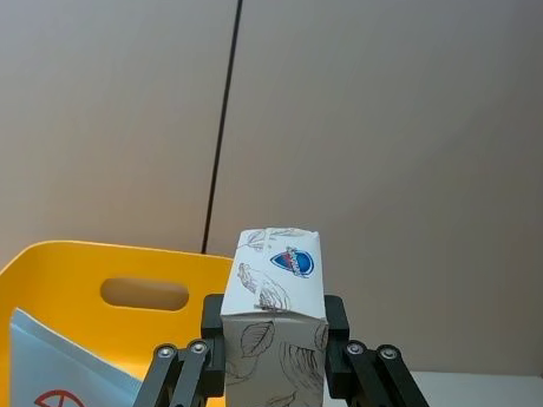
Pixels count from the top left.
Operator: Tell me how far into the scene the patterned box at (275,306) sits, measured from the camera. Report lengths in centimetres.
Robot: 15.2
Operator: Between the spot at pixel (116,25) and the spot at pixel (430,250), which is nearer the lens?
Robot: spot at pixel (116,25)
Operator: Along the viewing direction, how far away is the spot at pixel (189,279), in centimetres?
Robot: 40.9
Operator: Estimate the distance from the camera to the spot at pixel (72,184). Report lengths in centimetres.
Robot: 38.6
Operator: How far into the scene is the spot at pixel (244,395), counting from the camera, in centimetres?
Robot: 16.1
Operator: Depth of the spot at pixel (396,339) from the viewer, in centimetres?
Robot: 50.2
Operator: Tell me the distance between the camera and the spot at pixel (275,194). Report lengths in centimetres.
Robot: 42.5
